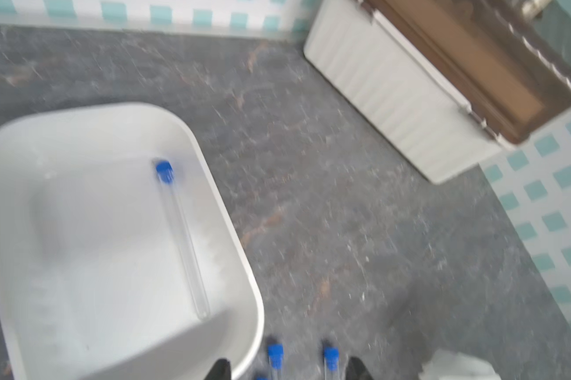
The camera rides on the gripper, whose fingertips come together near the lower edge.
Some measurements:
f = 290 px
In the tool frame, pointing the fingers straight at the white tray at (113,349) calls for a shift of 5.8 inches to the left and 5.0 inches down.
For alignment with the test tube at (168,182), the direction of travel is left.
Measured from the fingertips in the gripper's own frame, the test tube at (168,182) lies 5.0 inches to the left, 1.3 inches down and 9.4 inches forward.
